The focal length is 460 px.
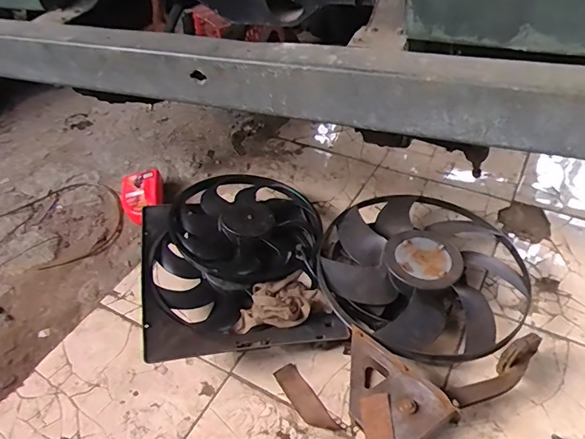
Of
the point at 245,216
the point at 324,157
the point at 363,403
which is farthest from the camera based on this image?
the point at 324,157

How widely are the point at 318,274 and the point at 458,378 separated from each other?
35.2 centimetres

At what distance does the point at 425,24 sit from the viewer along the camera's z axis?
682 millimetres

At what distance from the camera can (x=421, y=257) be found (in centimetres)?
100.9

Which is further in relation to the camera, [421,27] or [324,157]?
[324,157]

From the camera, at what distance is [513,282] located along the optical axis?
3.508 ft

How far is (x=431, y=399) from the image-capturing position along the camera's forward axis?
0.807m

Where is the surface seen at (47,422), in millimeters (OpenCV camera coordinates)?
(-447, 370, 833)

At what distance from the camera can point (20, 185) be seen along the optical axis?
4.103 feet

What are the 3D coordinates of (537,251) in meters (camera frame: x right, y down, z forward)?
(0.610, 0.079, 1.138)

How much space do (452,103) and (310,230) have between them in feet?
1.867

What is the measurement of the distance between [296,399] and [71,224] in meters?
0.734

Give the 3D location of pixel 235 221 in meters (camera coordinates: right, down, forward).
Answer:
(-0.133, 0.005, 1.067)

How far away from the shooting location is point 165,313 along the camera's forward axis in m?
0.903

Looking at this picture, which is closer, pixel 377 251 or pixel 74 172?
pixel 377 251

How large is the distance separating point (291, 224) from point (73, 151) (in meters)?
0.726

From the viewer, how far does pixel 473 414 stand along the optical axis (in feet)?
2.811

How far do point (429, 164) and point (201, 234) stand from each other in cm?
73.6

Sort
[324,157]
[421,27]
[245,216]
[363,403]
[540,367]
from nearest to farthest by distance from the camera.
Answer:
1. [421,27]
2. [363,403]
3. [540,367]
4. [245,216]
5. [324,157]

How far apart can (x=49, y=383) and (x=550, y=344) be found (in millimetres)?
1012

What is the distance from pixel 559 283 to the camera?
106.7 centimetres

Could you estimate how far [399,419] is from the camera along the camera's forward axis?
0.804m
